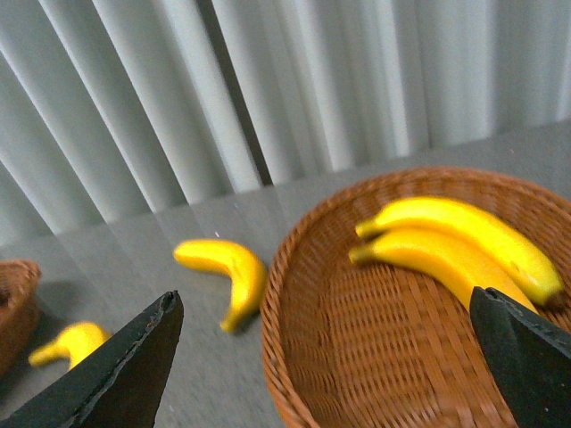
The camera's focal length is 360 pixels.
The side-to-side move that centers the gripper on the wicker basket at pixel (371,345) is 60 mm right.
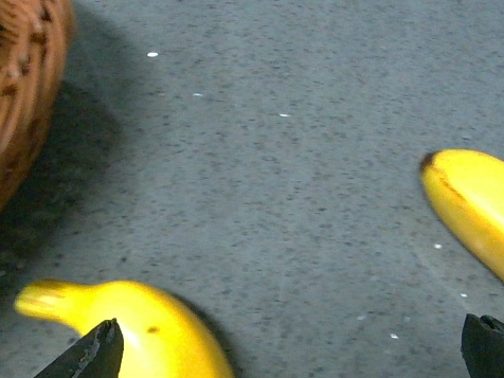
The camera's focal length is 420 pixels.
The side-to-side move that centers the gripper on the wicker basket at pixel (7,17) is 138 mm left.
